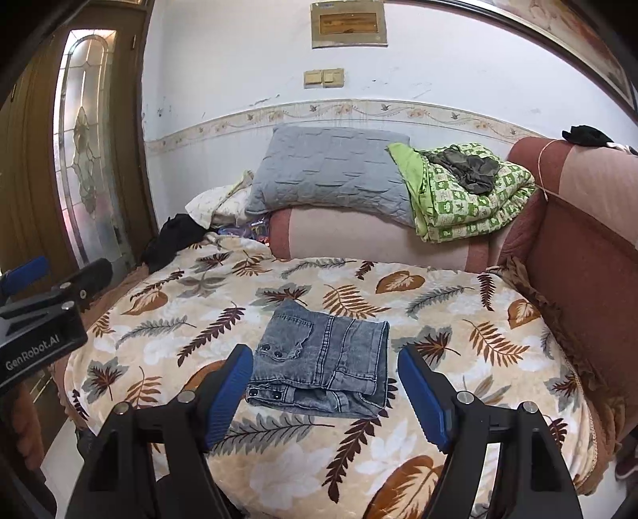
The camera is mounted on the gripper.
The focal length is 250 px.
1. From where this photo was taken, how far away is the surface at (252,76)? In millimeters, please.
around 812 millimeters
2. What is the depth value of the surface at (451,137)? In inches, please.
around 31 inches
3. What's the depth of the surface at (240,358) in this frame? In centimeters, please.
around 10 centimeters
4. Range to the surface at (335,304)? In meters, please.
around 0.62 meters
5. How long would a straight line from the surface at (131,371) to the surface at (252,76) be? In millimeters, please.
around 1235 millimeters
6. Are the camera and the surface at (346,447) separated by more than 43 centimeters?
no
